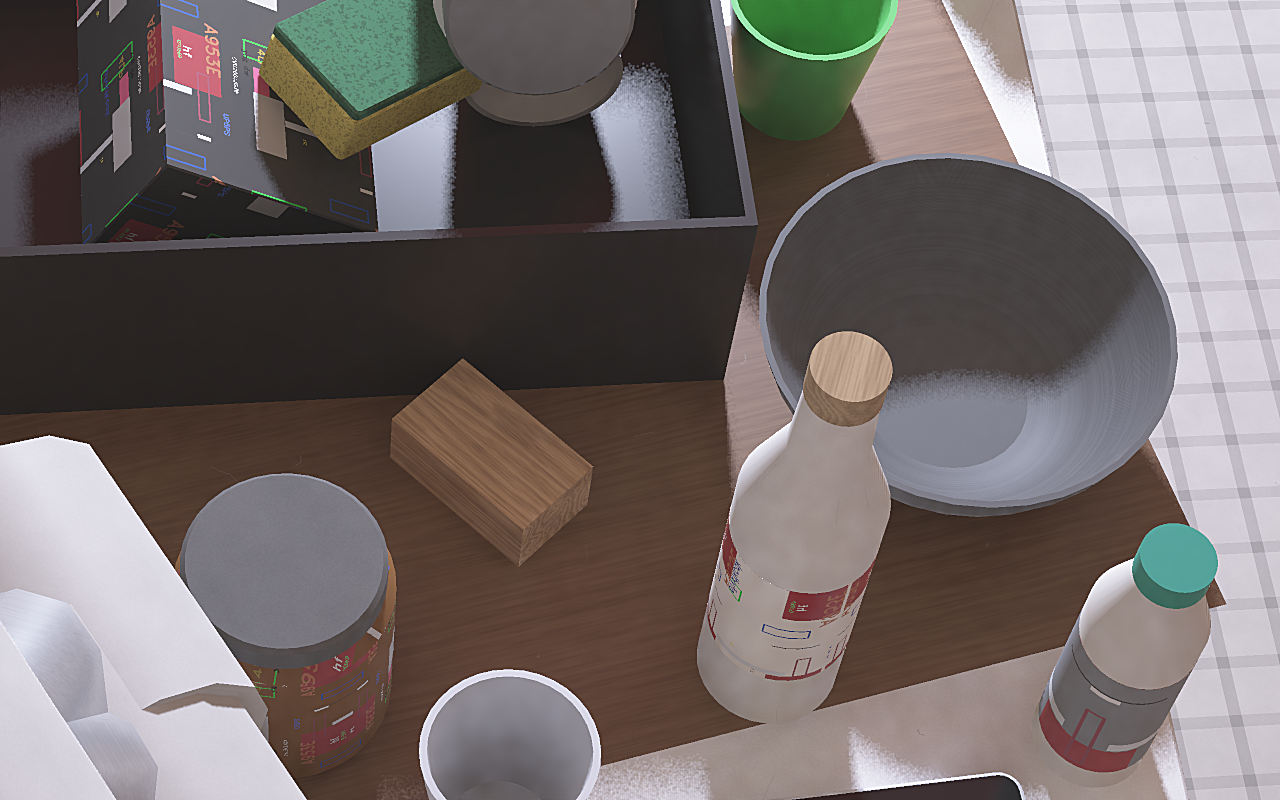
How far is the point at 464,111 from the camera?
4.583 feet

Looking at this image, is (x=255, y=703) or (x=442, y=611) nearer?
(x=255, y=703)

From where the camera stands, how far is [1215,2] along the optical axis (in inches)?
90.42

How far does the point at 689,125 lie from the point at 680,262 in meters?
0.13

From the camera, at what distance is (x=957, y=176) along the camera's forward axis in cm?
134.1

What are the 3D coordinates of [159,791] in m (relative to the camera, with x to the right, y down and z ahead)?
(-0.157, 0.128, 0.974)

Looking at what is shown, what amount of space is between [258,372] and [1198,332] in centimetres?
101.7

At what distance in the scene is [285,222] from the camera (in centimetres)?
126.7

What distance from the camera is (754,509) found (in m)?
1.13

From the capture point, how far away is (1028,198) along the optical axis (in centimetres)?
134.1

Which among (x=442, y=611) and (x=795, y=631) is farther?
(x=442, y=611)

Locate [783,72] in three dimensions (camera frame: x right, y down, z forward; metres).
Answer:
(0.065, -0.149, 1.355)

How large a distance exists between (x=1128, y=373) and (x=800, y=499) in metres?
0.26

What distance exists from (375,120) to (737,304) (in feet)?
0.57

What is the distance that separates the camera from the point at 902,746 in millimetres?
1247

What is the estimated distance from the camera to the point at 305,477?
1.16 meters

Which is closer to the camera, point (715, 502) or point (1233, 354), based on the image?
point (715, 502)
